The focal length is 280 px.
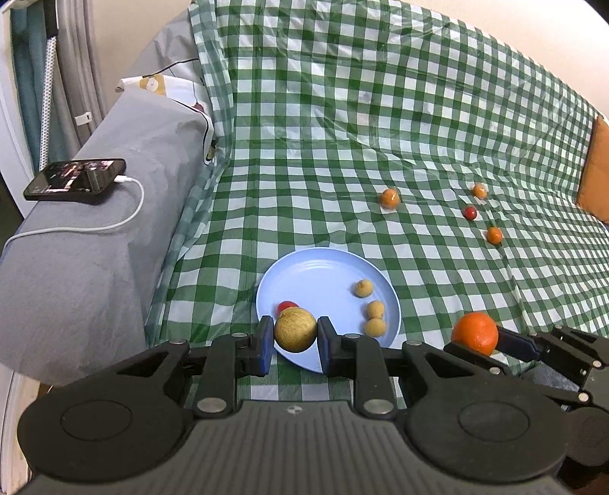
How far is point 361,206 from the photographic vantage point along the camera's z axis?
1.761ft

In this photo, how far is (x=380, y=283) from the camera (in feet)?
1.305

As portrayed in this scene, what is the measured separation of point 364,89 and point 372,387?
0.687m

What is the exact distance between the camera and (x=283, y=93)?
0.578 meters

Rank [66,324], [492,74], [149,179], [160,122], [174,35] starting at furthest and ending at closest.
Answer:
[492,74] → [174,35] → [160,122] → [149,179] → [66,324]

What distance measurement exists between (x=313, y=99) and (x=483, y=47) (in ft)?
1.714

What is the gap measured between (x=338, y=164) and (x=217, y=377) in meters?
0.607

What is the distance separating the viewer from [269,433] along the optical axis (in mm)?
51

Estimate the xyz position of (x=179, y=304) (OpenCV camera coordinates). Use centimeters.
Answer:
(-15.3, 6.8, 34.5)

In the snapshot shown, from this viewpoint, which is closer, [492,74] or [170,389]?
[170,389]

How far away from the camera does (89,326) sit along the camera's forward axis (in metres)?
0.204

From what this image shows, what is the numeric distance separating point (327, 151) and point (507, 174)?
588 millimetres

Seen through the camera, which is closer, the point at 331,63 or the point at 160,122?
the point at 160,122

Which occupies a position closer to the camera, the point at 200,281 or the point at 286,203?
the point at 200,281

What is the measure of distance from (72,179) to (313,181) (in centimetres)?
44.4

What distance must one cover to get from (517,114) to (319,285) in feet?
2.665

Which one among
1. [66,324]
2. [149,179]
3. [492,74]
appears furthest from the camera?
[492,74]

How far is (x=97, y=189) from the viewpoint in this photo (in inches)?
9.93

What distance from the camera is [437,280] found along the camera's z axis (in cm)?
43.3

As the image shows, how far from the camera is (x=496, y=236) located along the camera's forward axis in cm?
49.8

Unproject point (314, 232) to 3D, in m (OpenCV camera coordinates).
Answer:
(0.032, -0.035, 0.480)

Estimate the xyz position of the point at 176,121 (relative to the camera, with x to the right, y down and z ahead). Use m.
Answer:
(-0.207, -0.227, 0.421)

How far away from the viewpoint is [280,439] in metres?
0.049
